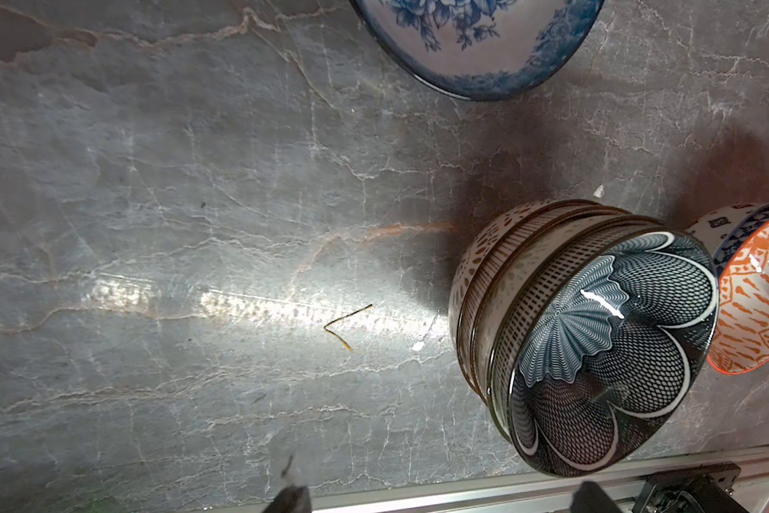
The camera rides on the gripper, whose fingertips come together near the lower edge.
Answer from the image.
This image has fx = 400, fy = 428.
Question: Along the gripper's forward direction, how far do the fingertips have left to the blue-white floral bowl at (476, 6)?
(1) 110 millimeters
(2) 155 millimeters
Answer: (2)

Question: Need to align with the blue-white floral bowl at (476, 6): what's my horizontal and vertical correction?
(1) right 18 millimeters and down 112 millimeters
(2) right 18 millimeters and up 112 millimeters
Answer: (2)

